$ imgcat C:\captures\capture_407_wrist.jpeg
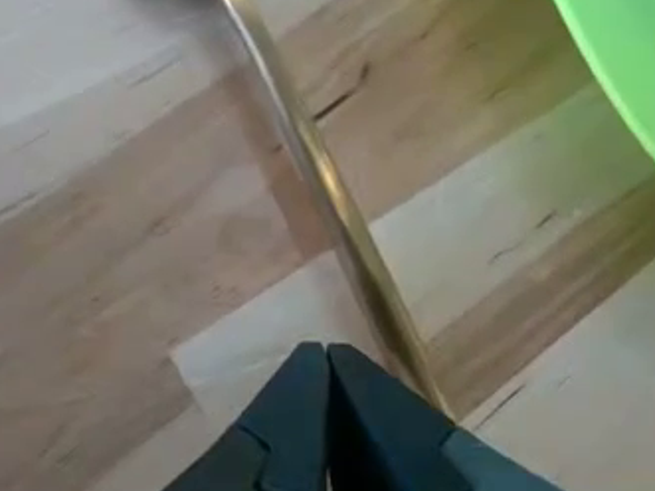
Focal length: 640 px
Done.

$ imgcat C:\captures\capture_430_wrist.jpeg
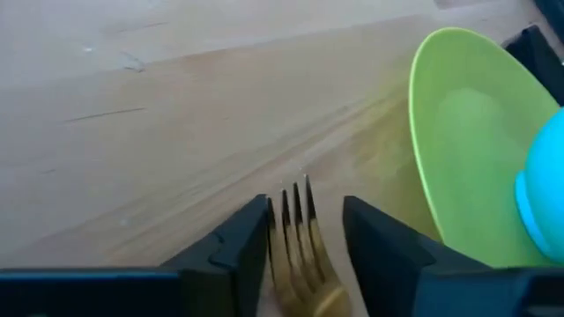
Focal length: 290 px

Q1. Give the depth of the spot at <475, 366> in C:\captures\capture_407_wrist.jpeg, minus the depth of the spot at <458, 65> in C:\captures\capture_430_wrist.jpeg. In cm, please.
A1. -4.5

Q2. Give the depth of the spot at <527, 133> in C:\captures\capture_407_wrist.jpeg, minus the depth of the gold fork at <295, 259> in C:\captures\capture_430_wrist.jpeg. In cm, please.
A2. 4.8

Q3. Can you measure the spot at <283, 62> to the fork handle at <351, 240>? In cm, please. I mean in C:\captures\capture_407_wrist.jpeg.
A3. 3.6

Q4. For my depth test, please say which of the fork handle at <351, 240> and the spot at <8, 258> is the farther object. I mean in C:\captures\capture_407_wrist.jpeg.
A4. fork handle at <351, 240>

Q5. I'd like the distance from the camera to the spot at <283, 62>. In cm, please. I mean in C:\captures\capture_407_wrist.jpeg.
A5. 12.2

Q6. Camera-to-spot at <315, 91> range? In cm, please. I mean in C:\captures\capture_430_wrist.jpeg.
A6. 13.3

